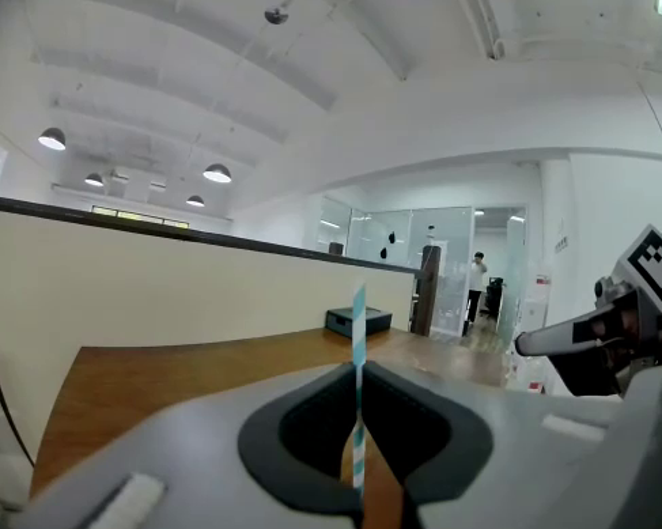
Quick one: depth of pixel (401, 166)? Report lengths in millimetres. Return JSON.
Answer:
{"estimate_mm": 2094}
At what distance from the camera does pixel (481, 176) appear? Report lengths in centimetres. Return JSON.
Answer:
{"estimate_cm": 299.3}
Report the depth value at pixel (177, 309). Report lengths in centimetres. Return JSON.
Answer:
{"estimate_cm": 45.1}
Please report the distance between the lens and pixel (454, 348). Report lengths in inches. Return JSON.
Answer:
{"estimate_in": 24.1}
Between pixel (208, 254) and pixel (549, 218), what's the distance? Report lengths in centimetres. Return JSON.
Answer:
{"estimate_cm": 370.3}
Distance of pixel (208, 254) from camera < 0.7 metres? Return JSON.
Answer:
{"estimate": true}
